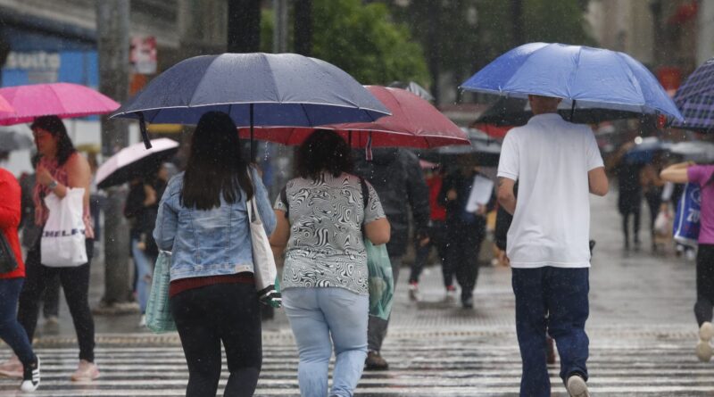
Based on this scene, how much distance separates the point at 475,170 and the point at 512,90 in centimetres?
1926

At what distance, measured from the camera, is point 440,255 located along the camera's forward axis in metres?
33.2

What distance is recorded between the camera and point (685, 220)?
19406mm

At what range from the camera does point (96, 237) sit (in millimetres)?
27641

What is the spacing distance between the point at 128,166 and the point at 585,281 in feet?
40.1

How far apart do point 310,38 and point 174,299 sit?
15680 millimetres

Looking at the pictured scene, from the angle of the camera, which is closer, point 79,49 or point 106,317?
point 106,317

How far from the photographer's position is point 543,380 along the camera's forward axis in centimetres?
1387

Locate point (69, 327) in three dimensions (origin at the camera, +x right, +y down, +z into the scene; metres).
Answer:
(-2.82, 1.27, 25.86)

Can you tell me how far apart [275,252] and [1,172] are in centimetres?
339

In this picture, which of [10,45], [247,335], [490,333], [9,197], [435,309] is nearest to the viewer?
[247,335]

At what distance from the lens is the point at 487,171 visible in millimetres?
34687

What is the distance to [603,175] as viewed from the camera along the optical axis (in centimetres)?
1398

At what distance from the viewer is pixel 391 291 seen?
14.6m

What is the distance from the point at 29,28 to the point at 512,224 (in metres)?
47.6

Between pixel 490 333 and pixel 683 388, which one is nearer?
pixel 683 388

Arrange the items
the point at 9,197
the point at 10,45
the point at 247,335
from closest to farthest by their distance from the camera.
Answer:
the point at 247,335 → the point at 9,197 → the point at 10,45

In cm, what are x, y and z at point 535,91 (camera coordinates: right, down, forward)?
(90, -54, 1330)

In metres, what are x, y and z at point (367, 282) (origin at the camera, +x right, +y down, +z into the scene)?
(0.05, 0.42, 13.31)

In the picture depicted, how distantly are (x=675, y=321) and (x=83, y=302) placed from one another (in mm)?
9427

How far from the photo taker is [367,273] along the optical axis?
13.4 meters

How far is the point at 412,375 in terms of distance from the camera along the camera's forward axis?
1894 cm

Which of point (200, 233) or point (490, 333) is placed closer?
point (200, 233)
